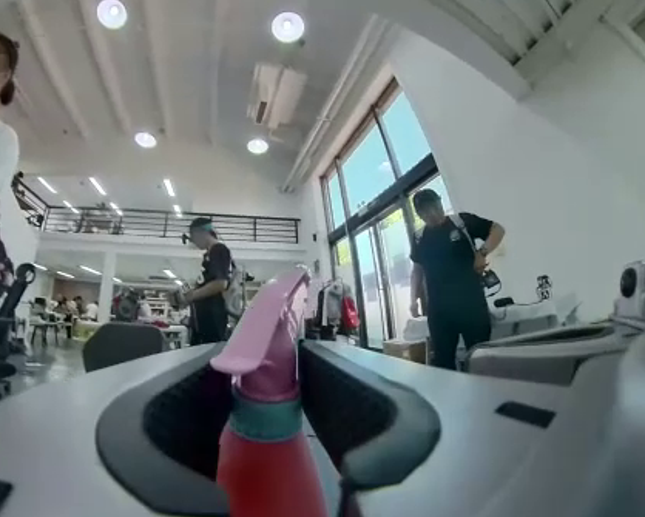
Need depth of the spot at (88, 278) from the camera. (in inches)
185.3 inches
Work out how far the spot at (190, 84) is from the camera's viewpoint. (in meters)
4.015 meters
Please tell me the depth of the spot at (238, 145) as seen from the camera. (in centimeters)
627.2 centimeters
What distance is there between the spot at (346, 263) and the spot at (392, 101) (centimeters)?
343.3 centimeters
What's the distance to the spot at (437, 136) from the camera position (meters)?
2.734 meters
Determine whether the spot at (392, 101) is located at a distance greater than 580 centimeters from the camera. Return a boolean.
false
